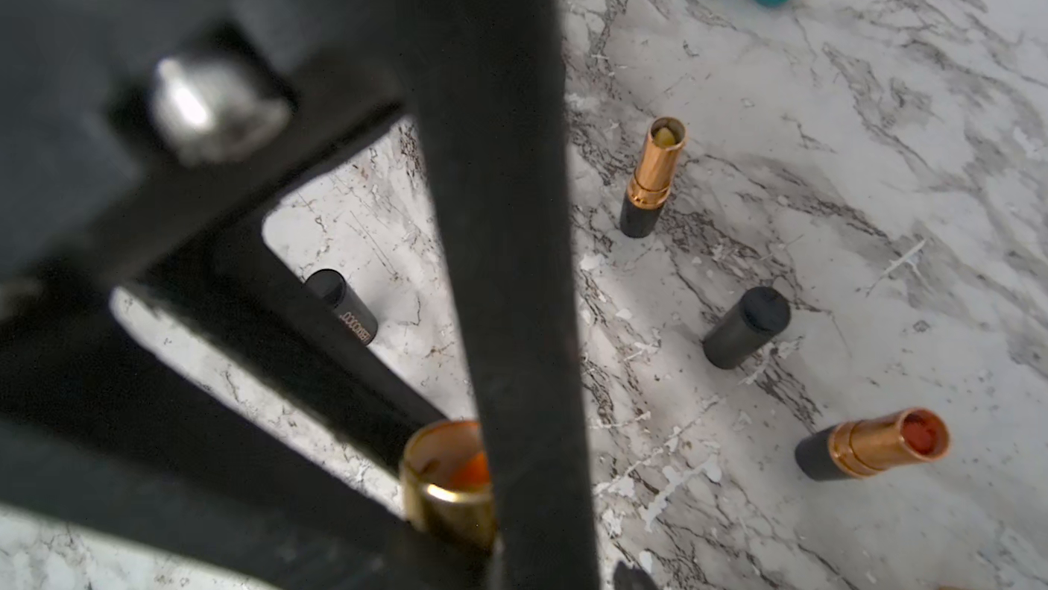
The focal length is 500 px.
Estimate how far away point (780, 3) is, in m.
0.31
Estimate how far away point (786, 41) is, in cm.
30.3
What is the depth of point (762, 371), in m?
0.24
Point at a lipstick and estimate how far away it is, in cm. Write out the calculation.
Position in the image: (854, 450)
Edge pixels: (797, 462), (948, 431)
Size in the image = √((948 - 797)² + (462 - 431)²) = 154 px
Real size ≈ 6.0 cm
Depth = focal length · real size / size in the image = 500 · 6.0 / 154 = 19.5 cm
